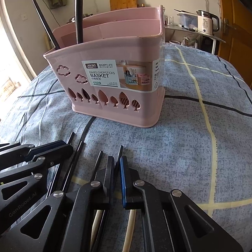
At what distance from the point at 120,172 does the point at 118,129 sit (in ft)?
0.216

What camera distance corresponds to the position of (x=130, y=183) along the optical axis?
0.253ft

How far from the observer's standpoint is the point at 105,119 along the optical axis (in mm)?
165

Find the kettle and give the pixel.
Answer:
(207,22)

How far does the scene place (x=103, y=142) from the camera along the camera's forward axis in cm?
14.2

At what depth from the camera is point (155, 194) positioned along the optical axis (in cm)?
6.6

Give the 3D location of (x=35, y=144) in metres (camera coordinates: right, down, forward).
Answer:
(-0.146, 0.029, 0.152)

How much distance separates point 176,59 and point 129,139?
0.893 feet

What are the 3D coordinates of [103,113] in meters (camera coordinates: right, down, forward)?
(-0.031, -0.017, 0.165)

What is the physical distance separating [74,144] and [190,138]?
0.483 ft

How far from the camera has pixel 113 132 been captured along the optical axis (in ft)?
0.487

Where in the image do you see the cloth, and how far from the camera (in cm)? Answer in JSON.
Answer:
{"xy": [203, 136], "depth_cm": 12.7}

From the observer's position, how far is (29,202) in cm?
5.0

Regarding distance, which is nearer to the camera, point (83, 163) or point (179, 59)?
point (83, 163)

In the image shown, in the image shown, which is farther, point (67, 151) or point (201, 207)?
point (67, 151)

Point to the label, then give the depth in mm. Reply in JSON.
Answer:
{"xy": [119, 75], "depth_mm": 104}

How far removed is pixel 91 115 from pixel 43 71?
15.77 inches

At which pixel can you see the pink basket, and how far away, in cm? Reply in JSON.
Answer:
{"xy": [116, 108], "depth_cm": 14.9}

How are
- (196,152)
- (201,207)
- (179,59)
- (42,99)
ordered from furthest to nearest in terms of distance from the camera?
(179,59)
(42,99)
(196,152)
(201,207)

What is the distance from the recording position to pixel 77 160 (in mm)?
130

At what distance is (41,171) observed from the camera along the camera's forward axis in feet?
0.283
